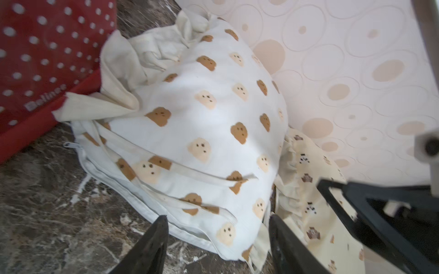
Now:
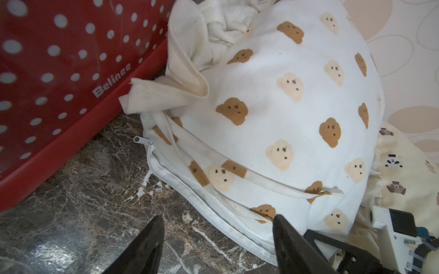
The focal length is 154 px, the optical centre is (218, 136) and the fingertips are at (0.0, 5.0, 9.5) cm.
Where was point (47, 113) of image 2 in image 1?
out of view
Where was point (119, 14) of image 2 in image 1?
[52, 48]
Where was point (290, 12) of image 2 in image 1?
[207, 49]
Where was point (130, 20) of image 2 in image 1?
[64, 52]
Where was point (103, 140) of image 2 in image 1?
[34, 152]
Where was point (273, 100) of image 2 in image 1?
[191, 108]
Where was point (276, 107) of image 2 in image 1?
[194, 113]
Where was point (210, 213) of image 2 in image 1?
[148, 212]
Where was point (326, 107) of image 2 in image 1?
[234, 114]
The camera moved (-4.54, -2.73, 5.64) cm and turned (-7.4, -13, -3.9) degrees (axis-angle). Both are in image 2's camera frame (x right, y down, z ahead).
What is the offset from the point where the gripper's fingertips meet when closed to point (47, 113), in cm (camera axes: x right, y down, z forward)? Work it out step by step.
In image 1: out of view, so can't triangulate
Estimated depth ≈ 10.7 cm
Right of the camera = (x - centre x) × depth / focal length = (47 - 218) × 10.7 / 154 = -11.9 cm
Down from the camera = (y - centre y) × depth / focal length = (113 - 136) × 10.7 / 154 = -1.6 cm
Offset = (right, down, depth) - fingertips = (-11.9, -1.6, 10.7) - (0.0, 5.0, 9.5) = (-11.9, -6.6, 1.2) cm
If I closed now, would that point be between the fingertips? no
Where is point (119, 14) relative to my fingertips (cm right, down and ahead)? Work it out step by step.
In image 1: (52, 48)
Lens distortion: small
Without the rotation = (52, 48) rotated by (7.4, 13, 3.9) degrees = (110, 30)
Shift in y = 30 - 14 = 16 px
Pixels from centre = 30 - 136 = -106 px
Depth = (focal length × move down - pixels from centre × move ahead) / shift = (154 × (-2.73) - (-106) × 5.64) / 16 = (-420.42 - (-597.84)) / 16 = 177.42 / 16 = 11.1 cm
Right of the camera ≈ -7.2 cm
Down from the camera ≈ -8.3 cm
Offset = (right, down, depth) - fingertips = (-7.2, -8.3, 11.1) - (0.0, 5.0, 9.5) = (-7.2, -13.3, 1.6) cm
If I closed now, would that point be between the fingertips? no
